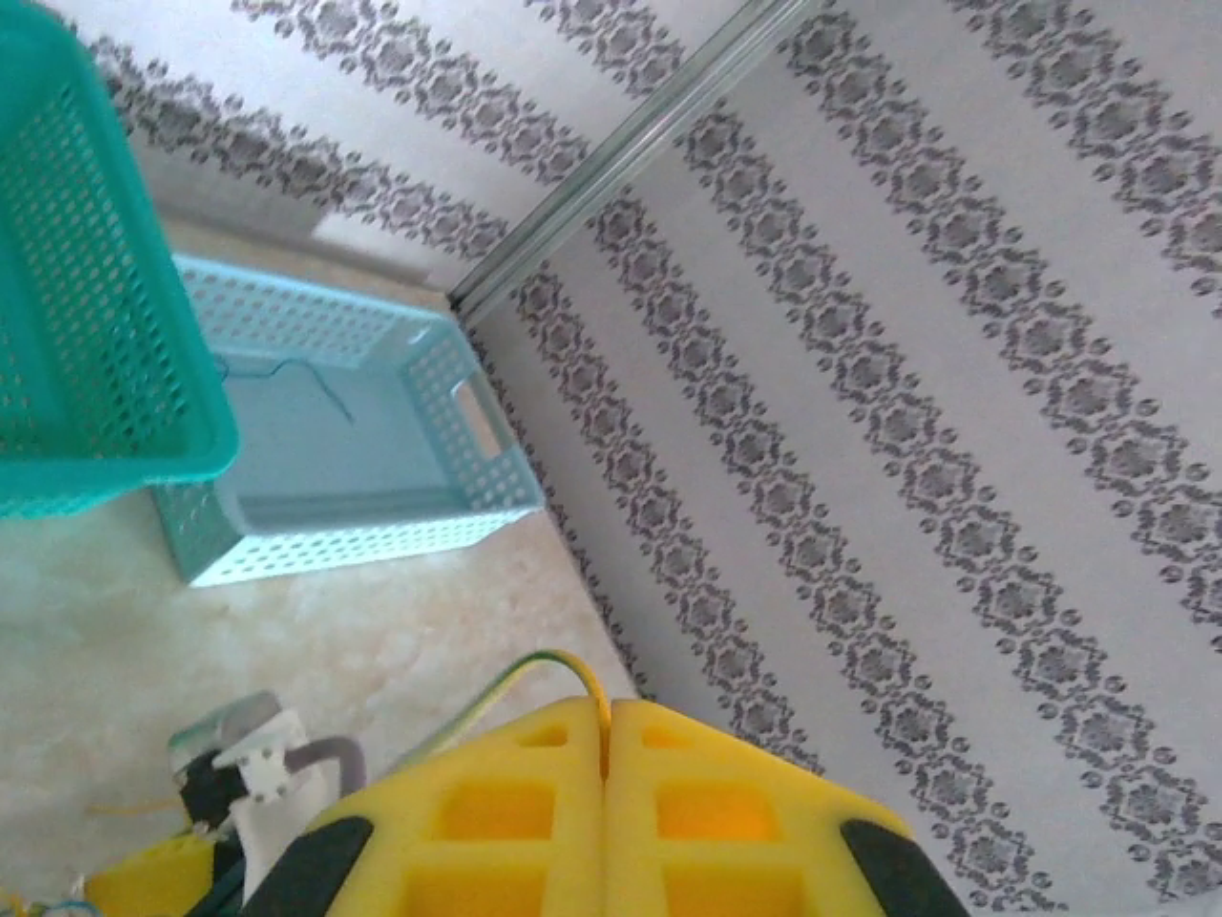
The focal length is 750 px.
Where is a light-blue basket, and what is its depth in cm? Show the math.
Position in the image: (367, 463)
Edge pixels: (318, 288), (358, 562)
Span in pixels = sqrt((358 - 318)^2 + (562 - 288)^2) = 277 px
Actual span: about 21.5 cm
Depth = focal length * actual span / span in pixels = 750 * 21.5 / 277 = 58.2 cm
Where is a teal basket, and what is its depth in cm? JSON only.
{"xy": [111, 396], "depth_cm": 43.4}
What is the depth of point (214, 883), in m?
0.31
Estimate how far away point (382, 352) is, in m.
0.69
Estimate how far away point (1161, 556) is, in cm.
58.3
